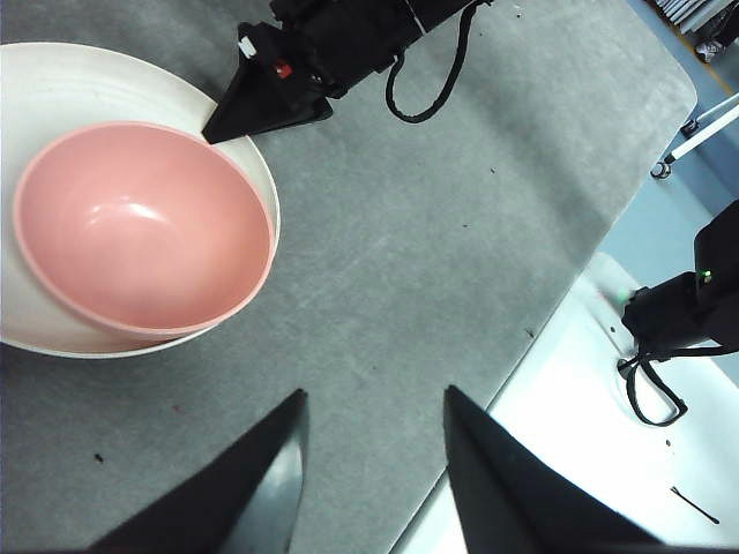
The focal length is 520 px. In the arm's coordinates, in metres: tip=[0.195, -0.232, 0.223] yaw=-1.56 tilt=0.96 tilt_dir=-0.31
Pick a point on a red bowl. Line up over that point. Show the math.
Red bowl: at (140, 231)
Going straight down, the gripper lands at: (226, 509)
Gap right in the picture ≈ -0.075 m
Gap up in the picture ≈ 0.148 m
Picture right, in the arm's axes = (cos(yaw), sin(yaw)) = (cos(-1.56), sin(-1.56)) = (0.011, -1.000)
Picture up, in the arm's axes = (-sin(yaw), cos(yaw)) = (1.000, 0.011)
Move = gap right × picture right + gap up × picture up = -0.075 × (0.011, -1.000) + 0.148 × (1.000, 0.011) = (0.147, 0.077) m
New position = tip + move = (0.195, -0.232) + (0.147, 0.077) = (0.342, -0.155) m
Distance to move = √(0.147² + 0.077²) = 0.166 m
Already lined up (within 0.02 m)? 0.166 ≥ 0.02, so no
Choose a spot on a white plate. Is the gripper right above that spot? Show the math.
White plate: at (69, 75)
Going straight down, the gripper lands at: (226, 509)
Gap right in the picture ≈ -0.129 m
Gap up in the picture ≈ 0.215 m
Picture right, in the arm's axes = (cos(yaw), sin(yaw)) = (cos(-1.56), sin(-1.56)) = (0.011, -1.000)
Picture up, in the arm's axes = (-sin(yaw), cos(yaw)) = (1.000, 0.011)
Move = gap right × picture right + gap up × picture up = -0.129 × (0.011, -1.000) + 0.215 × (1.000, 0.011) = (0.214, 0.131) m
New position = tip + move = (0.195, -0.232) + (0.214, 0.131) = (0.409, -0.101) m
Distance to move = √(0.214² + 0.131²) = 0.251 m
Lined up (within 0.02 m)? 0.251 ≥ 0.02, so no
